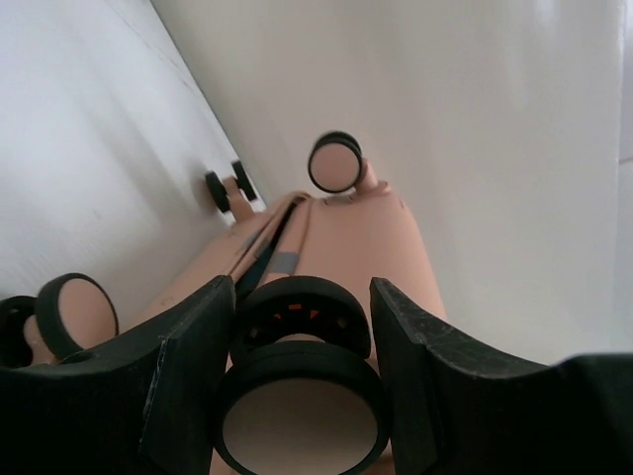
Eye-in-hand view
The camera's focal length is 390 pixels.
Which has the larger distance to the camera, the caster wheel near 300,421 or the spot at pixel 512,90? the spot at pixel 512,90
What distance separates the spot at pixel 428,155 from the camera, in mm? 605 mm
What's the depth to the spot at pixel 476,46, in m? 0.506 m
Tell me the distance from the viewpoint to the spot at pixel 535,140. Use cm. 57.2 cm
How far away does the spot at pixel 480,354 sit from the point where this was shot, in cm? 7.4 cm
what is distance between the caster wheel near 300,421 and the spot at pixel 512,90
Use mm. 572 mm
